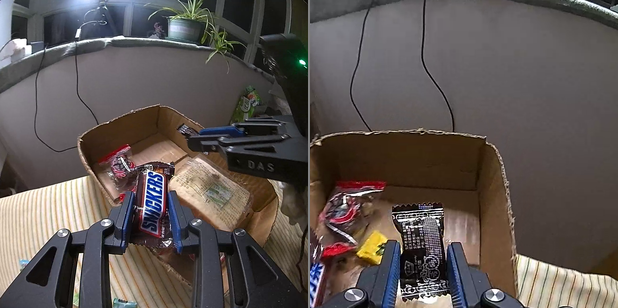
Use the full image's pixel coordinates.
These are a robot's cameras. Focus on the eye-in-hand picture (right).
How far off is the point at (526,78) from whoever took this picture?
(a) 1.841 m
(b) 0.398 m
(c) 0.856 m
(d) 3.960 m
b
Camera-to-small black wrapper at pixel (421,249) range?
(a) 0.113 m
(b) 0.036 m
(c) 0.053 m
(d) 0.077 m
a
In terms of distance to the camera, which is greater: the point at (498,3) or the small yellow sweet at pixel (372,248)?
(a) the point at (498,3)
(b) the small yellow sweet at pixel (372,248)
a
How far is it from the point at (455,91) over to the small black wrapper at pixel (421,249)?
(a) 0.381 m
(b) 0.678 m
a
Of the point at (495,109) and the point at (364,141), which one is farther from the camera?
(a) the point at (364,141)
(b) the point at (495,109)
b
